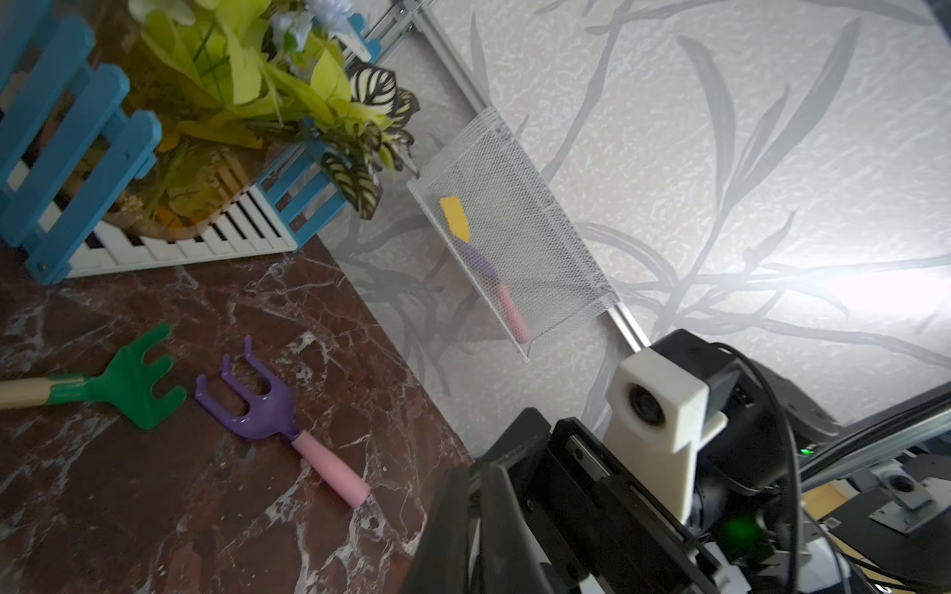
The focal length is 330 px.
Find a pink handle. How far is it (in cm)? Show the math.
Location: (328, 465)
Endpoints: (299, 435), (364, 500)
Apparent size = √((364 - 299)² + (500 - 435)²) = 92 px
Actual size ≈ 9.9 cm
Distance = focal length × actual size / apparent size = 330 × 9.9 / 92 = 35.5 cm
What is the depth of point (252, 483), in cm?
31.1
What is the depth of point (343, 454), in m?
0.41
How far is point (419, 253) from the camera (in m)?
0.68
